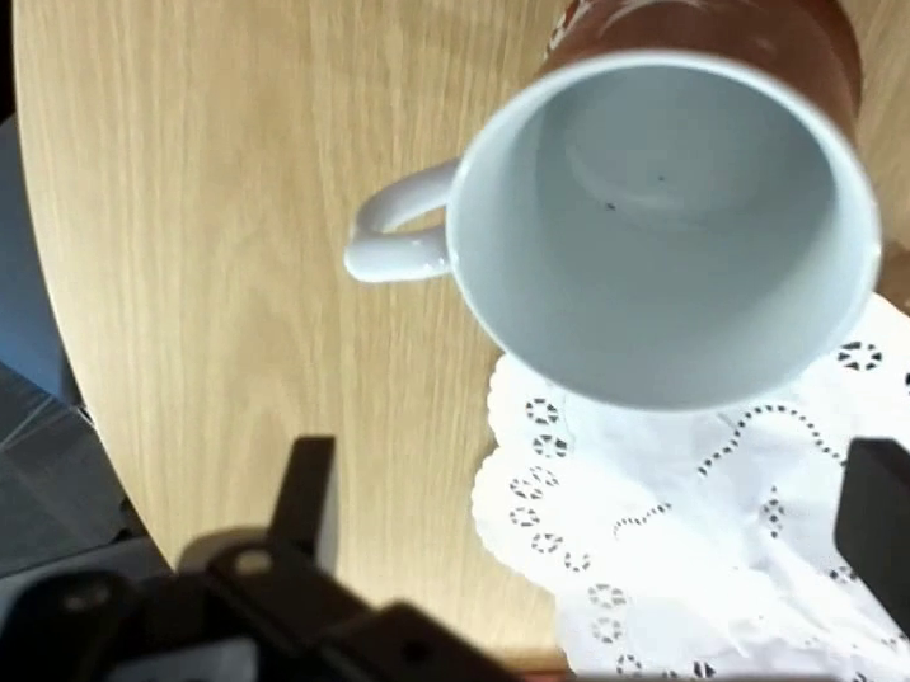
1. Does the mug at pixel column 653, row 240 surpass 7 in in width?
No.
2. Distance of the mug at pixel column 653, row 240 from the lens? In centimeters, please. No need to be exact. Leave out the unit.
29
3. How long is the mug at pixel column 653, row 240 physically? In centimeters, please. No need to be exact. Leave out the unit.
13
